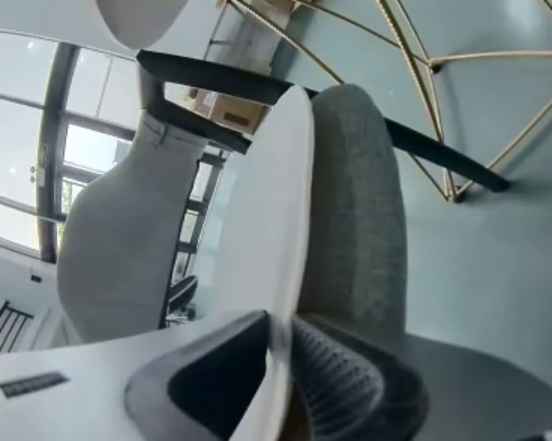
Operator: Compare point [474, 93] with point [77, 176]: which one is closer to the camera?
Robot: Point [474, 93], I think.
Operator: I want to know how far point [218, 191] is from the camera. In feet, please.
Robot: Roughly 10.4 ft.
Operator: How much deeper does point [404, 98] sit in the image than point [183, 156] in feet?
Robot: Around 0.9 ft deeper.
